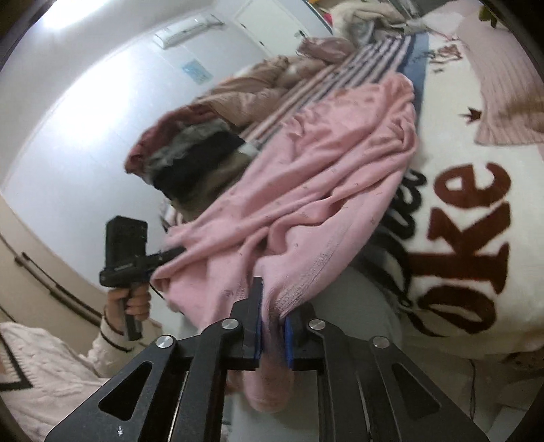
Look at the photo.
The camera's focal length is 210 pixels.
Prompt: Which of these is closer to the viewer: the spot at x=128, y=235 or the spot at x=155, y=114?
A: the spot at x=155, y=114 B: the spot at x=128, y=235
Response: B

Prompt: How far from the spot at x=430, y=238 is the spot at x=128, y=235?
A: 204 mm B: 390 mm
Response: B

Prompt: Find the depth of the spot at x=316, y=277.
A: 96 mm B: 28 mm C: 178 mm D: 52 mm
Response: A

Prompt: For this photo, is the spot at x=430, y=238 or the spot at x=410, y=78 closer to the camera?
A: the spot at x=410, y=78 B: the spot at x=430, y=238
Response: B

Prompt: Distance of the spot at x=280, y=362 from the lens?
A: 86 mm B: 31 mm C: 52 mm D: 142 mm
Response: A

Prompt: Let me know the depth of the spot at x=113, y=131.
A: 1015 mm B: 1743 mm
Response: B

Prompt: Calculate the distance from the spot at x=113, y=131 to the spot at x=410, y=78.
A: 12700 mm B: 5861 mm C: 2705 mm
Response: C

